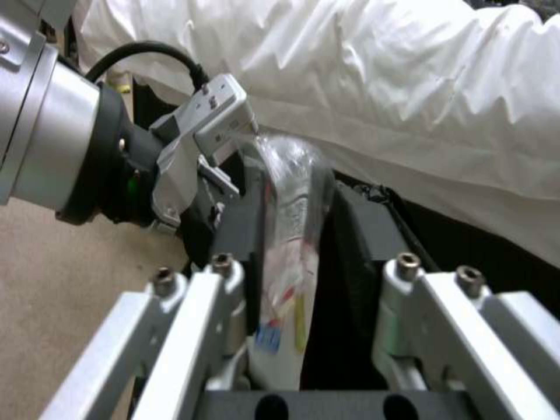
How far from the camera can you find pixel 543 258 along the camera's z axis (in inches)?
14.93

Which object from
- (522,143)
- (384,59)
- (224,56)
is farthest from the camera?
(224,56)

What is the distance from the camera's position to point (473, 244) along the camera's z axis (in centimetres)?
43.4

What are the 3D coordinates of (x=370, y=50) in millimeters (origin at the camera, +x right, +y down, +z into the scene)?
(135, -180, 425)

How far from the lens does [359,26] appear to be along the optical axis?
43.4cm

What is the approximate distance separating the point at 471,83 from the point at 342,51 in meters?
0.183

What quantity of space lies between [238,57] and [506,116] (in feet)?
1.358

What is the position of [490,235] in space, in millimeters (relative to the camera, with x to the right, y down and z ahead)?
(314, 29, 418)

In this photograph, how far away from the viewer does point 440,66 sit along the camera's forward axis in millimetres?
376

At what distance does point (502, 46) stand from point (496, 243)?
0.207 meters

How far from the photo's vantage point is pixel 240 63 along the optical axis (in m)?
0.523

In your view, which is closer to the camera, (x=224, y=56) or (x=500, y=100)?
(x=500, y=100)

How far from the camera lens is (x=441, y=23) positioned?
0.384 metres

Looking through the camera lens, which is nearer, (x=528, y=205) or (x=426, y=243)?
(x=528, y=205)

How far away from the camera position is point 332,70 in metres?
0.457

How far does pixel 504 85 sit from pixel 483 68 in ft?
0.095

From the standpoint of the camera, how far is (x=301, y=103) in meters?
0.495

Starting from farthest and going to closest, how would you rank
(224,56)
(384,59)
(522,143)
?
(224,56), (384,59), (522,143)

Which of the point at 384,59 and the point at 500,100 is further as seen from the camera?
the point at 384,59

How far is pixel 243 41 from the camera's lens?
1.688 feet

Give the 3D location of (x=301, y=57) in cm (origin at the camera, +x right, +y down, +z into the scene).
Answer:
(3.5, -19.1, 47.2)

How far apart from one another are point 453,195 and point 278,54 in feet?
1.063

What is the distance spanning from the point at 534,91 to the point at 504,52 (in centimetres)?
5.1
